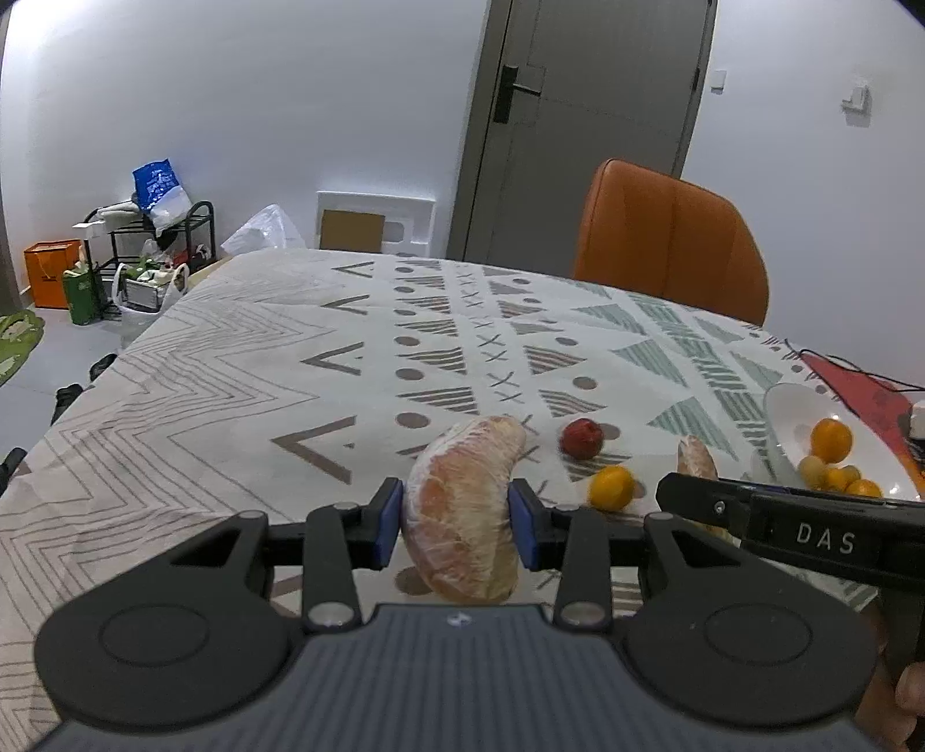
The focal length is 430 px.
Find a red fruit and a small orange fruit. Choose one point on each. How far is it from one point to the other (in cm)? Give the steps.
Red fruit: pixel (583, 437), depth ≈ 23.8 cm
Small orange fruit: pixel (824, 437), depth ≈ 26.1 cm
Offset in the image plane ≈ 23.6 cm
Depth offset = 26.1 - 23.8 = 2.3 cm
Distance = √(offset in the image plane² + depth offset²) = √(23.6² + 2.3²) = 23.7 cm
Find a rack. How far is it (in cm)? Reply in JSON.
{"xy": [200, 215], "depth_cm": 143.9}
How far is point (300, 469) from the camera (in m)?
0.20
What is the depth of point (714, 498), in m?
0.13
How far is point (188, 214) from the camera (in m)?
1.31
